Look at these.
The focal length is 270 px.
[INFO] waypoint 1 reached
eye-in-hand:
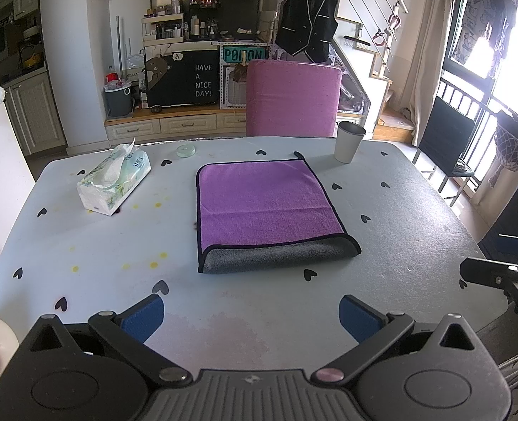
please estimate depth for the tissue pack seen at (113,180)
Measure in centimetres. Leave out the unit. 49.8
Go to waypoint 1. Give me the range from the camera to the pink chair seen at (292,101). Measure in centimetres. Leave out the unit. 191.9
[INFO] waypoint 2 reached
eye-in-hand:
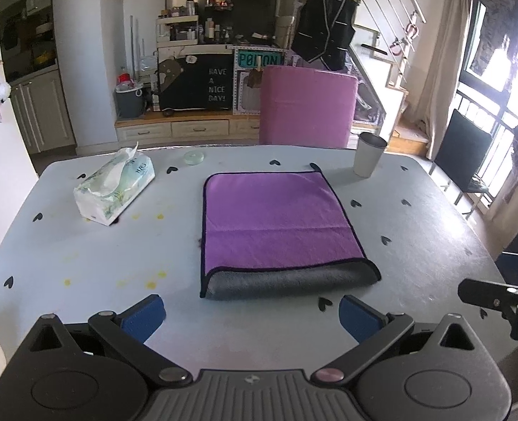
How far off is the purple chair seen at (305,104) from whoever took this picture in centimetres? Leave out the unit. 185.0
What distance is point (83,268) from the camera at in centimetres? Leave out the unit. 38.4
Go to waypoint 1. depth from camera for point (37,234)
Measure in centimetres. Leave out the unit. 44.3
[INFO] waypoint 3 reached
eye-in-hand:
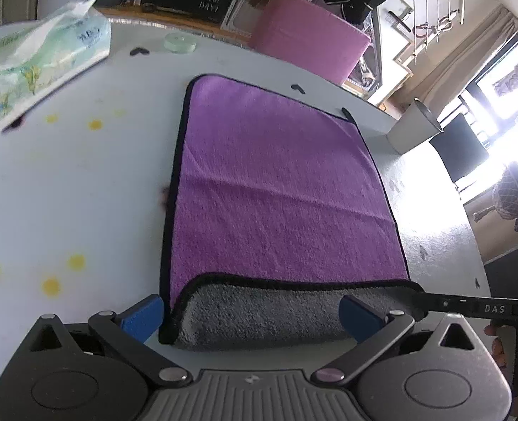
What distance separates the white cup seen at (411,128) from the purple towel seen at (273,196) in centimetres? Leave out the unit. 35.9
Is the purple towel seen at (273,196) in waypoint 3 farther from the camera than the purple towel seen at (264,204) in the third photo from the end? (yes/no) no
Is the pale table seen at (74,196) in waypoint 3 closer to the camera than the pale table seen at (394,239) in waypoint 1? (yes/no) yes
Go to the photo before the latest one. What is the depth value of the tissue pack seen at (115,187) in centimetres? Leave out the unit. 45.6
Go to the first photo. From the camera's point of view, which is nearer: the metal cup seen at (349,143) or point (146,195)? point (146,195)
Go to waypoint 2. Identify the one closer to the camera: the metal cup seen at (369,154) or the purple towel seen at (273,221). purple towel
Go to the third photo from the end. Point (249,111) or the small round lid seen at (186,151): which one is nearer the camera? small round lid seen at (186,151)
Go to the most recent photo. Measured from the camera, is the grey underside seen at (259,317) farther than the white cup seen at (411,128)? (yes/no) no
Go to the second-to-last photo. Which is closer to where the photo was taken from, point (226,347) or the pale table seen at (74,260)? point (226,347)
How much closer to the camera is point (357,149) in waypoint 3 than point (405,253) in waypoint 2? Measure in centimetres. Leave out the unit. 9.7
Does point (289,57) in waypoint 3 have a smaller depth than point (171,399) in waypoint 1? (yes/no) no
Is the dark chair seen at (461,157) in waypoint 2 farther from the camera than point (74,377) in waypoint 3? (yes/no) yes
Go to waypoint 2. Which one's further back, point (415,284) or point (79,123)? point (79,123)
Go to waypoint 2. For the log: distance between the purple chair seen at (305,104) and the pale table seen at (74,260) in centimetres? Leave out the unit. 183.5
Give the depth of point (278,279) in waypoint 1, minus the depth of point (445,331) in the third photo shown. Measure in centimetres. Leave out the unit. 36.7
